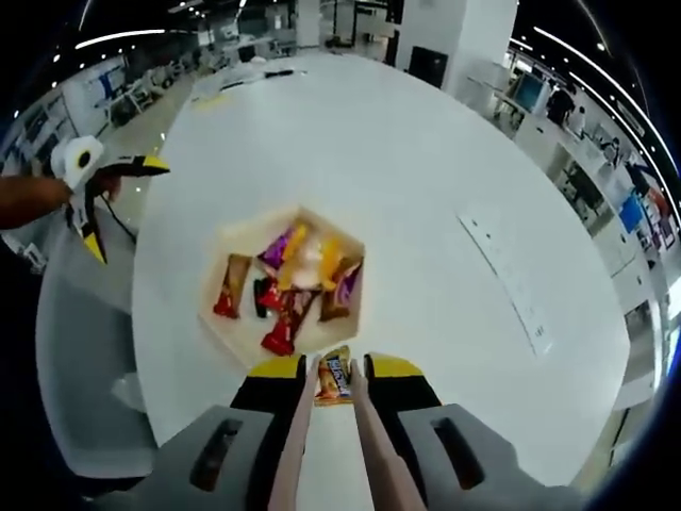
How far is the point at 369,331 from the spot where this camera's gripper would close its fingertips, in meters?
0.137

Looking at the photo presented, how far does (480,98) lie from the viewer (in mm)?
1696

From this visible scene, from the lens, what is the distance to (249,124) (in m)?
0.503

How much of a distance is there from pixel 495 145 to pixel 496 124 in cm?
213.5

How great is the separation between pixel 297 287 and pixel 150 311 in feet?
0.786

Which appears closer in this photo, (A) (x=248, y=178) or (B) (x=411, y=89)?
(A) (x=248, y=178)

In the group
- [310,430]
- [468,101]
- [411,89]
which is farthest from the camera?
[468,101]

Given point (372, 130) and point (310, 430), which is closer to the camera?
point (310, 430)

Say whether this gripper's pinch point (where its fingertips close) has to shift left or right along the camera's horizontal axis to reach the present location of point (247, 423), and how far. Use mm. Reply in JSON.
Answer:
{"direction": "left", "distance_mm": 38}

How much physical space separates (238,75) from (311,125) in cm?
78.8

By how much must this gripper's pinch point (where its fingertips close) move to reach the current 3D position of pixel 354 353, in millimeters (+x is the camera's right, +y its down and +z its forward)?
(9, 57, 115)

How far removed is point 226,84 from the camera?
719 millimetres

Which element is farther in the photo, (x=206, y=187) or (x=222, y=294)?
(x=206, y=187)

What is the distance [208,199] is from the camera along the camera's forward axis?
35.6cm

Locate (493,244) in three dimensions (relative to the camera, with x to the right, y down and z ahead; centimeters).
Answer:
(27.8, -2.2, 33.2)

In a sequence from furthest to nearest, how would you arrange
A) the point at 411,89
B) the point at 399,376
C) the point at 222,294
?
the point at 411,89, the point at 222,294, the point at 399,376

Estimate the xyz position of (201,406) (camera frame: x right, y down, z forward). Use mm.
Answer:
(-165, 182, 193)

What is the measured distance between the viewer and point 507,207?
1.273 feet

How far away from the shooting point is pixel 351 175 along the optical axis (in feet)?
1.296

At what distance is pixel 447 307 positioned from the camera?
27.5 cm

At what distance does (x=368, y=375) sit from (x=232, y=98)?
0.948m

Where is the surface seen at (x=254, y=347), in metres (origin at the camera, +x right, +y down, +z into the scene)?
(-0.095, 0.105, 0.234)

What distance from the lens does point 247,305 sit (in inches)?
10.20

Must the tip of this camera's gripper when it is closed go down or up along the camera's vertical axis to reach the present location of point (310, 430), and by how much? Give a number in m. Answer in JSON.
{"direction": "down", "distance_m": 0.137}

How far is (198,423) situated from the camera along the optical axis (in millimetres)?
45

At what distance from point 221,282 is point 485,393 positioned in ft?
1.248

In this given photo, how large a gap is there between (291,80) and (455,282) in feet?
3.209
